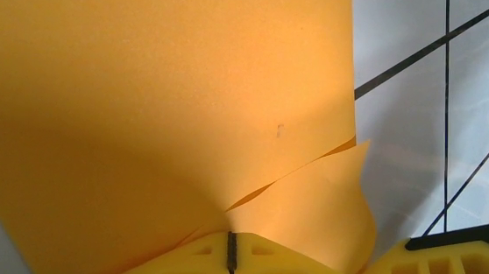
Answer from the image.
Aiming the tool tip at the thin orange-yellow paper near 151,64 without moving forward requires 17 mm left and 51 mm up.
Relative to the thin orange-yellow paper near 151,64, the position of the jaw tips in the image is lower.
